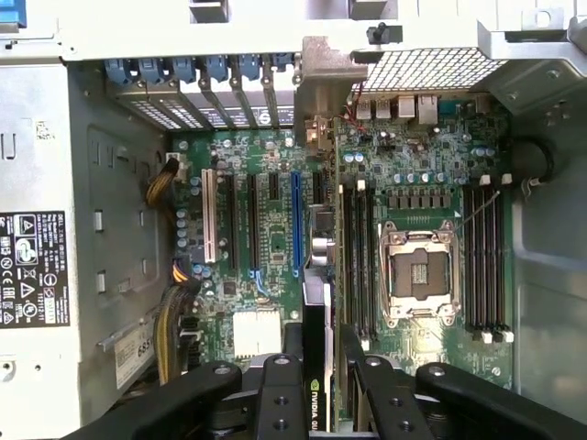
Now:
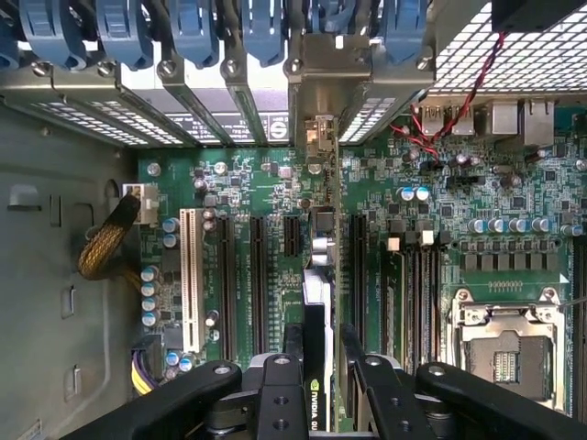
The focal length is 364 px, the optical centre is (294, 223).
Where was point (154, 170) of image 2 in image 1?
[184, 145]
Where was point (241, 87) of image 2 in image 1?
[239, 91]
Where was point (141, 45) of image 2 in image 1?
[191, 71]
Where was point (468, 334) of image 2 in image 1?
[392, 250]
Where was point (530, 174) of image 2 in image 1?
[433, 144]
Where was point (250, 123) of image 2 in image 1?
[246, 114]
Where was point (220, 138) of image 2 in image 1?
[228, 124]
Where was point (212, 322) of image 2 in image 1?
[223, 244]
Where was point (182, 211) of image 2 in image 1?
[203, 170]
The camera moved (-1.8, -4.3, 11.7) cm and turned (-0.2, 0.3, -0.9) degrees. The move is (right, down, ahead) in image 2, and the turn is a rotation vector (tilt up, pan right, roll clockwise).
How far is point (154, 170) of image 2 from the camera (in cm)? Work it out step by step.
Same point in image 1: (184, 145)
Lens distortion: small
Without the rotation = (184, 145) rotated by (0.2, -0.3, 0.9) degrees = (183, 142)
Parallax in x = 183 − 154 = 29 px
Pixels from centre = 183 − 294 = -111 px
Depth = (focal length × move right − pixels from centre × move ahead) / parallax = (364 × (-1.8) − (-111) × 11.7) / 29 = (-655.2 − (-1298.7)) / 29 = 643.5 / 29 = 22.2 cm
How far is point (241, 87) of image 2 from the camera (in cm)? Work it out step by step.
Same point in image 1: (239, 91)
Lens distortion: small
Without the rotation = (239, 91) rotated by (0.2, -0.3, 0.9) degrees = (239, 89)
Parallax in x = 239 − 241 = -2 px, too small to triangulate
Estimated depth ≈ 12.2 cm
